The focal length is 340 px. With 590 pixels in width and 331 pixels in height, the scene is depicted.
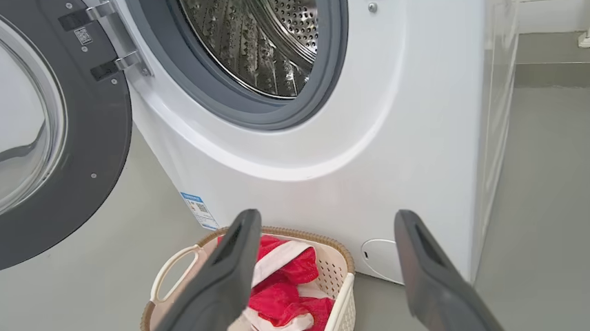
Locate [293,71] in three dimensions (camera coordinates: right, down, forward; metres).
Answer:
(-0.002, -0.200, 0.714)

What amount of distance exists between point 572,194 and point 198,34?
29.01 inches

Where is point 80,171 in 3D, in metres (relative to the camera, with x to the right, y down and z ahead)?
(-0.331, 0.009, 0.534)

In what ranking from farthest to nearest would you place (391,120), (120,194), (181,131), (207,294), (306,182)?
(120,194)
(181,131)
(306,182)
(391,120)
(207,294)

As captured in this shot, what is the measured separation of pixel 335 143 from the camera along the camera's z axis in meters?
0.448

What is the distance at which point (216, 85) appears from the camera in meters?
0.548

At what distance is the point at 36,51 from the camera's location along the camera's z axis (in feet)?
1.469

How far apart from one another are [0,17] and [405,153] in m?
0.518

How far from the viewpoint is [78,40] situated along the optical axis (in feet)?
1.586

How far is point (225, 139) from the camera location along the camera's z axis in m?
0.573

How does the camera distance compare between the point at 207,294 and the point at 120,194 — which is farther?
the point at 120,194

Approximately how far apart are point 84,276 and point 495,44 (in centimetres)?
95.8

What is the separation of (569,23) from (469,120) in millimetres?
911

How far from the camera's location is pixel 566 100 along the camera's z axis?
0.800 m

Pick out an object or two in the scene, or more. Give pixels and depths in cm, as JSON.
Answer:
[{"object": "metal hinge", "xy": [116, 26], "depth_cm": 51.6}]

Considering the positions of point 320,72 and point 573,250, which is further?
point 573,250

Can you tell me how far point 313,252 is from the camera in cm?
51.1

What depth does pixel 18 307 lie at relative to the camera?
82.4 cm
